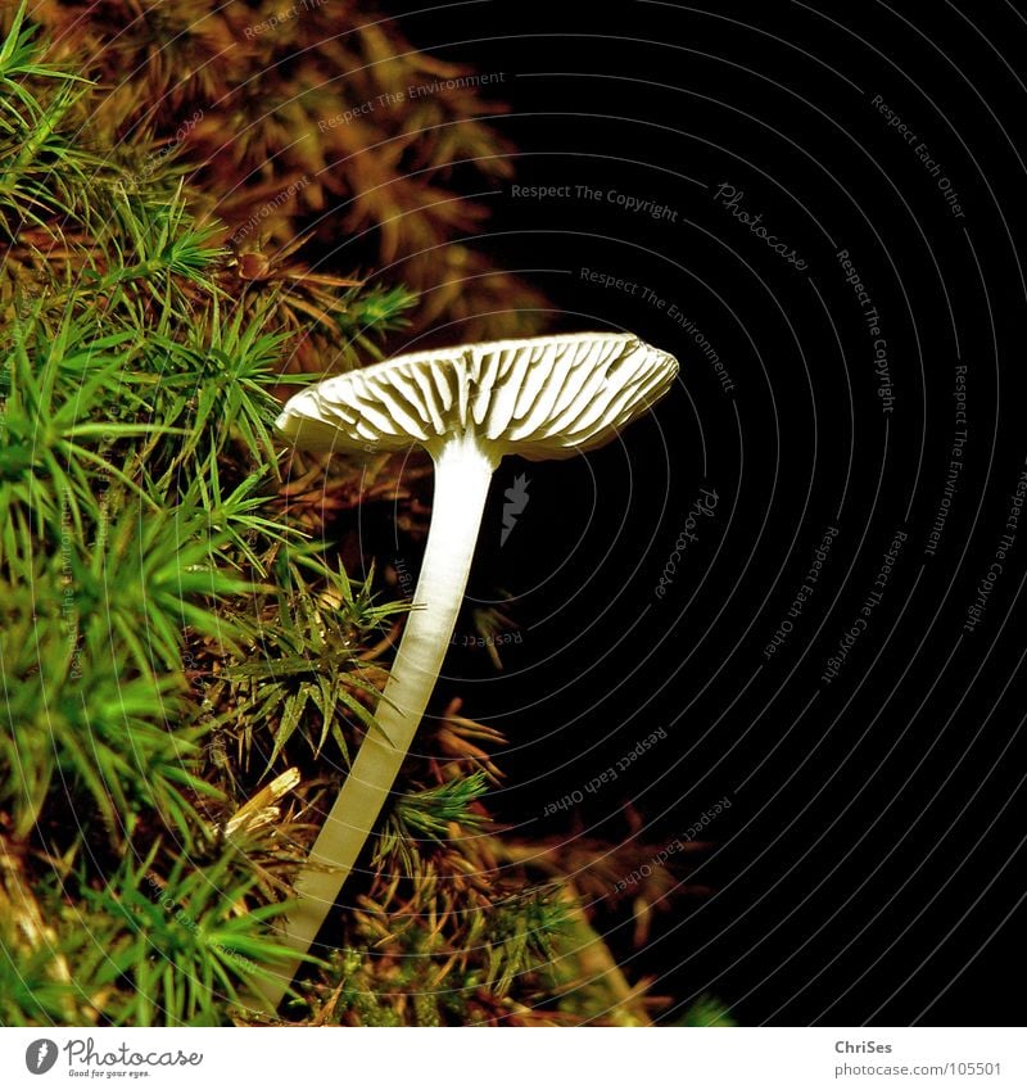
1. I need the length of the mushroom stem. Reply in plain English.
In real life, the mushroom stem is about 6.1 centimetres long.
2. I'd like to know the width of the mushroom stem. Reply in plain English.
The mushroom stem measures 0.4 centimetres across.
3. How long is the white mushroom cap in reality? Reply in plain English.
In real life, the white mushroom cap is about 3.9 centimetres long.
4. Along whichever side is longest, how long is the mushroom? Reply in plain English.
In real life, the mushroom is about 7.1 centimetres long.
